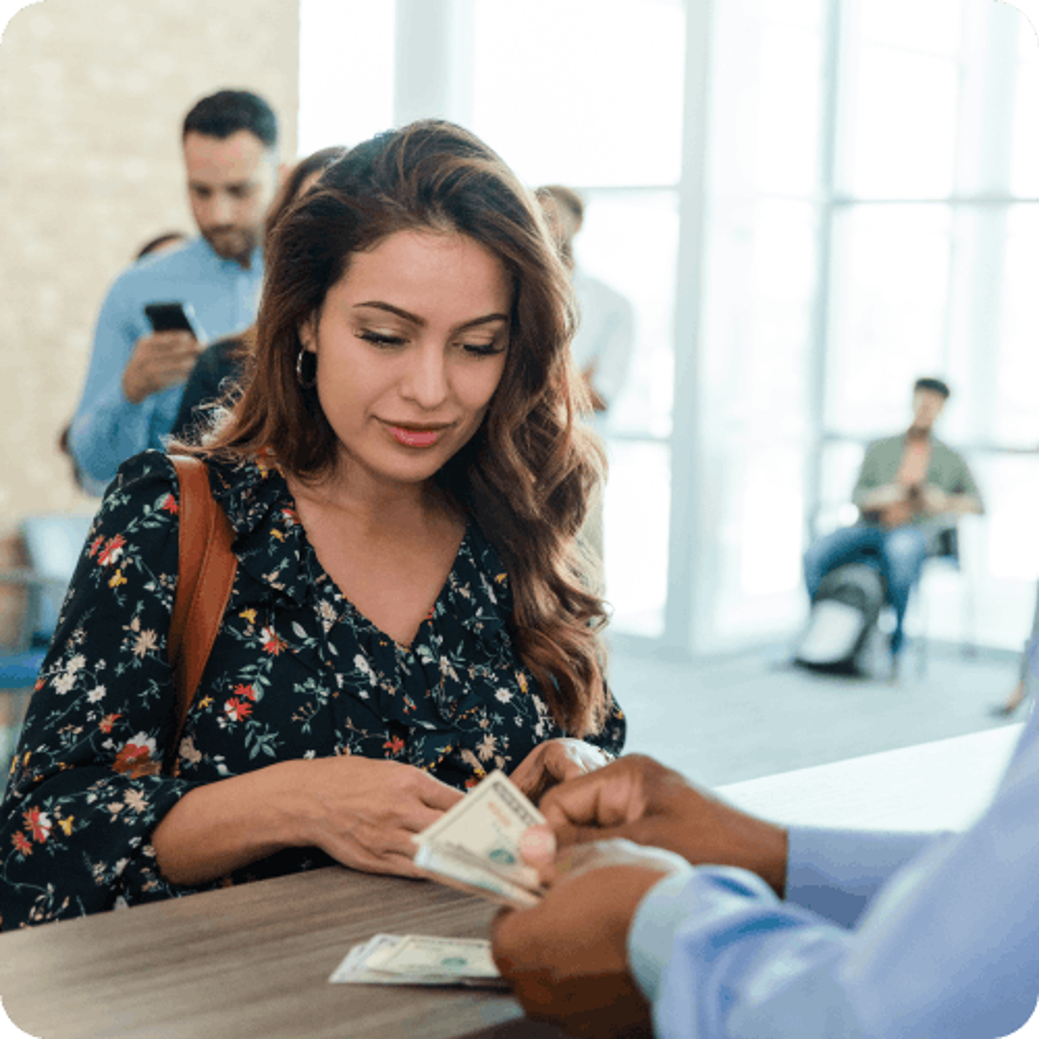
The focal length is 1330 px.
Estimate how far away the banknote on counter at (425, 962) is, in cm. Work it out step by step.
Edges: (330, 975), (500, 977)
Physical size ≈ 15.3 cm
Size in pixels = √((500 − 330)² + (977 − 975)²) = 170 px
Depth = focal length × physical size ÷ size in pixels = 1330 × 15.3 ÷ 170 = 119.7 cm
